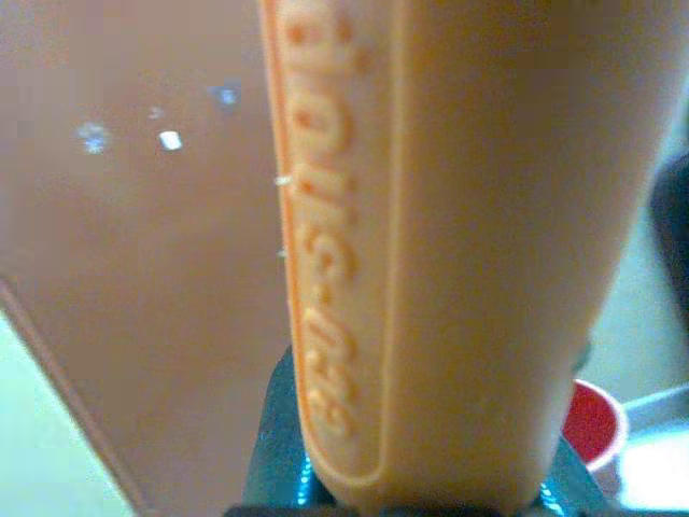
**Question:** dist the orange handle seen at (452, 248) to point (547, 235)?
**Answer:** 0.011 meters

**Question:** dist point (168, 123) to point (426, 452)?
**Answer:** 0.754 meters

**Question:** dist point (359, 456) to point (447, 140)?
**Answer:** 0.048 meters

**Question:** dist point (160, 143) to point (310, 79)?
**Answer:** 0.754 meters

**Question:** Taking 0.03 meters as the threshold, is the orange handle seen at (452, 248) beyond it from the camera? Answer yes or no.
**Answer:** yes

**Question:** Compare the depth of point (359, 456) and point (168, 123); which is closer to the camera?
**Answer:** point (359, 456)

**Question:** Could you check if point (447, 140) is closer to the camera than 0.095 meters? Answer yes or no.
**Answer:** yes

